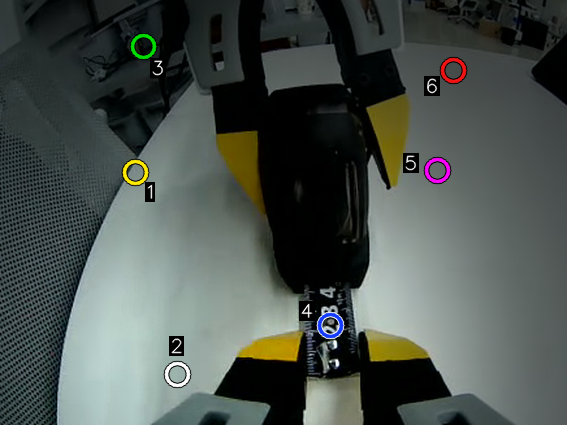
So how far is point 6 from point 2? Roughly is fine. About 442 mm
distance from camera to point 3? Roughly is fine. About 1010 mm
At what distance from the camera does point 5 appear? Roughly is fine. About 180 mm
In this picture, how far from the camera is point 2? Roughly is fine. About 123 mm
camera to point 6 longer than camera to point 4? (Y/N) Y
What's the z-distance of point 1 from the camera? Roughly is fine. About 252 mm
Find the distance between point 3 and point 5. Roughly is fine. About 1371 mm
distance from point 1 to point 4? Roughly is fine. About 237 mm
